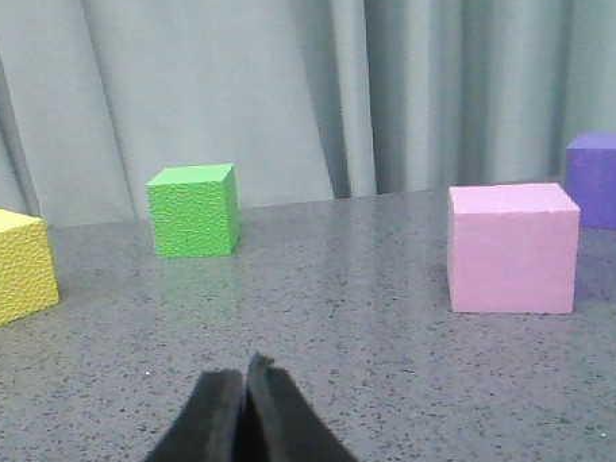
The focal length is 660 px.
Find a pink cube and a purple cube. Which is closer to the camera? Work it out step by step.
Pink cube: pixel (514, 234), depth: about 35.8 cm
Purple cube: pixel (612, 168), depth: about 47.5 cm
Depths: 35.8 < 47.5
Closer: pink cube
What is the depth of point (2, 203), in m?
0.631
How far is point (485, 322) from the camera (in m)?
0.364
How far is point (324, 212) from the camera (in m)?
0.605
